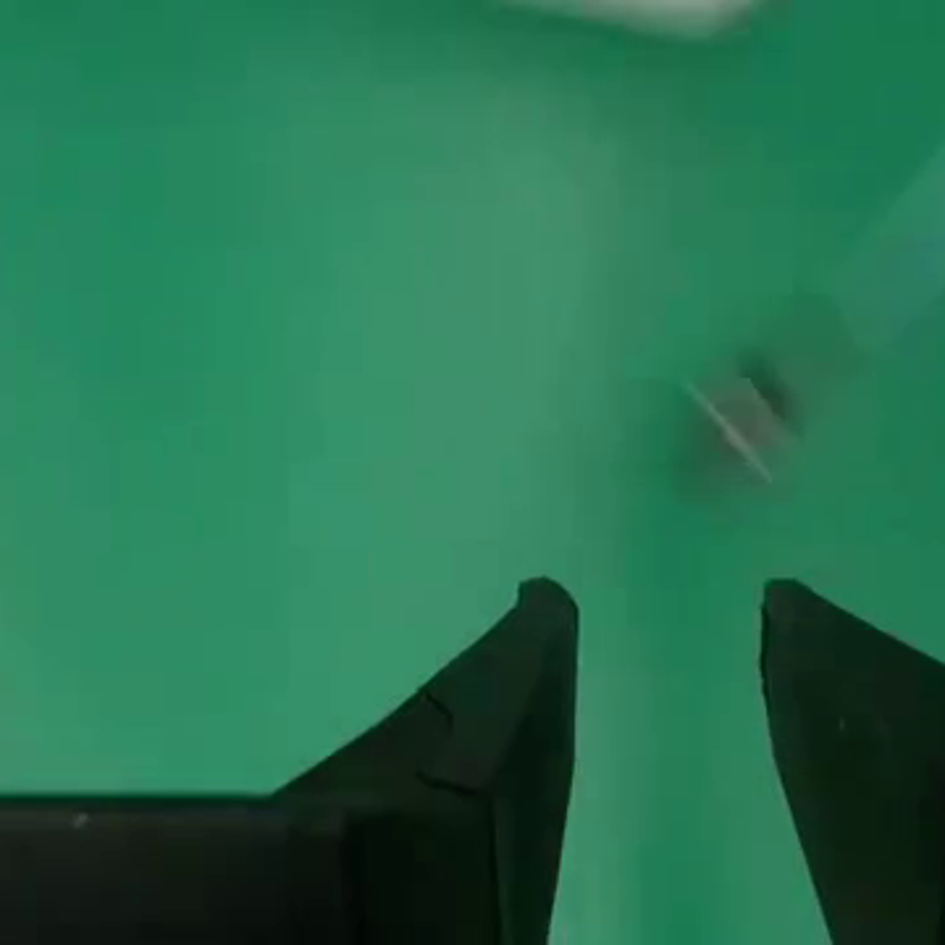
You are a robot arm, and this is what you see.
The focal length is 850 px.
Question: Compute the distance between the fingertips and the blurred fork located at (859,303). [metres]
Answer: 0.207

